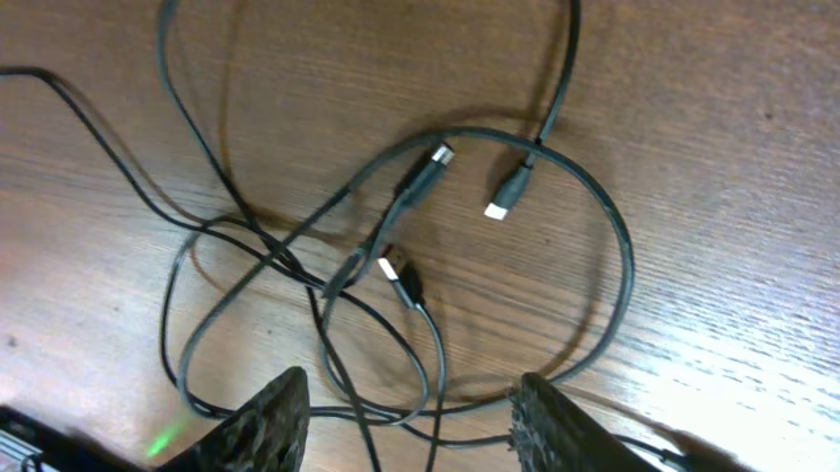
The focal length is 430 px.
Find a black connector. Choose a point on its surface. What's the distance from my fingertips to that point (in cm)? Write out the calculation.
Where the fingertips would meet: at (415, 391), depth ≈ 9.5 cm
Black connector: at (400, 273), depth ≈ 20.3 cm
Forward = object depth - fingertip depth = 20.3 - 9.5 = 10.8 cm
Right of the fingertips ≈ -0.7 cm
Down from the fingertips ≈ -1.6 cm
Distance = √(forward² + right² + down²) = √(10.8² + (-0.7)² + (-1.6)²) = 10.9 cm
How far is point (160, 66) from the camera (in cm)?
21.0
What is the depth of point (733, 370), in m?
0.176
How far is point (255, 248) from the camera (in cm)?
24.2
